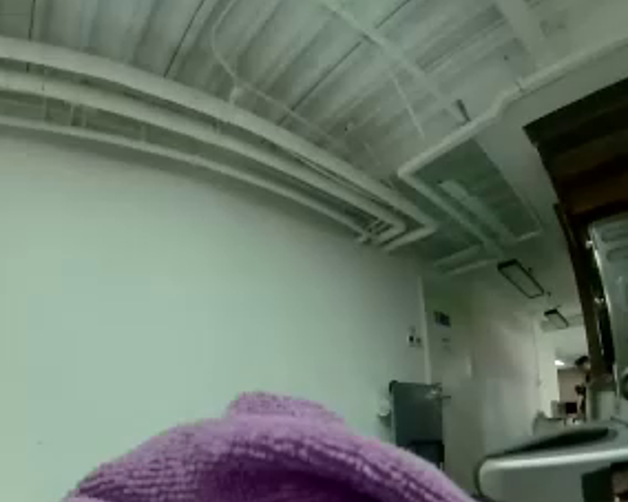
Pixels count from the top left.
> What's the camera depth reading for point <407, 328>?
About 2.70m.
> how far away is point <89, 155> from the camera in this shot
About 1.56m.
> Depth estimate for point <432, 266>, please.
About 3.33m.
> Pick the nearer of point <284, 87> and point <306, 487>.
Point <306, 487>.
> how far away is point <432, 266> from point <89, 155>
About 2.96m.
